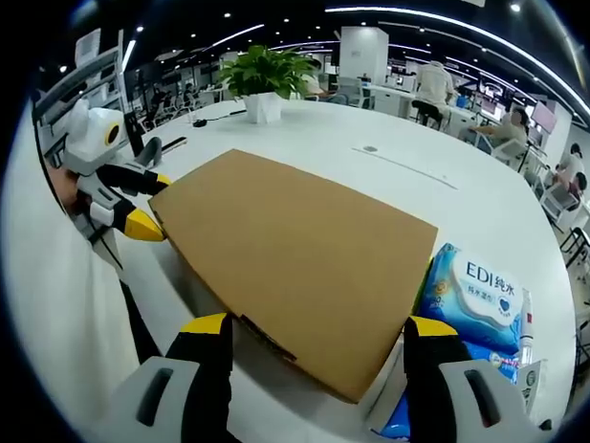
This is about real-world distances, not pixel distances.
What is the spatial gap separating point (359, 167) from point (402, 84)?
5.456 m

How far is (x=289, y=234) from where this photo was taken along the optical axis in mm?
147

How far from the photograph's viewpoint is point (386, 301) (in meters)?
0.101

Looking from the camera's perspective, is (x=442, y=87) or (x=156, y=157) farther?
(x=442, y=87)

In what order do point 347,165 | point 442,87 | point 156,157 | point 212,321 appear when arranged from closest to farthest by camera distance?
point 212,321
point 347,165
point 156,157
point 442,87

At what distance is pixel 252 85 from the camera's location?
0.586m

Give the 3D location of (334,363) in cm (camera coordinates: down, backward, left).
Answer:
(6.9, -7.9, -1.8)

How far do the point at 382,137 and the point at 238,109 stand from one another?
0.872 metres

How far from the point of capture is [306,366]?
79 mm

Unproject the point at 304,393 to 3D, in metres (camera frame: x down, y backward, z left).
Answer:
(0.155, -0.133, -0.005)

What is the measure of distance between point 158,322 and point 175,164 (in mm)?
482

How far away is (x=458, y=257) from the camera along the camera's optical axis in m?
0.153

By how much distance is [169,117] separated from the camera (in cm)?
388.5

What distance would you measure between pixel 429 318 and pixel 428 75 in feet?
8.823

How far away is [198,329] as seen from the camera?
8.5 centimetres

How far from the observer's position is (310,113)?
0.818m

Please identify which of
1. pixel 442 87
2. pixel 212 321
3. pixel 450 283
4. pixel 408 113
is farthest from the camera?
pixel 408 113

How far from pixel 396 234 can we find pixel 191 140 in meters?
0.794

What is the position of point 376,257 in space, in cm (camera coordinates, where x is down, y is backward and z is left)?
(2.4, -12.4, -5.3)

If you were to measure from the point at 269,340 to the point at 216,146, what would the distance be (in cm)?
60.5

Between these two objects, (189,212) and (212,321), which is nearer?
(212,321)

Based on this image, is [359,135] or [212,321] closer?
[212,321]

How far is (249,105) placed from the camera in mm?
683
